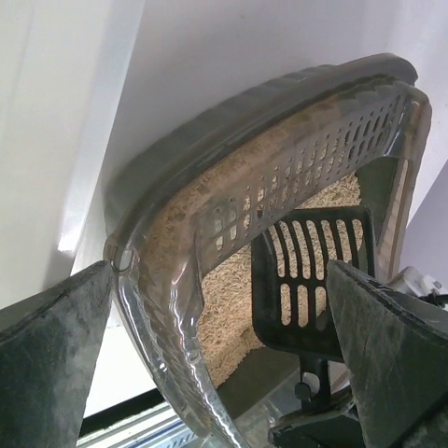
Q: Is there a slotted black scoop in view?
A: yep
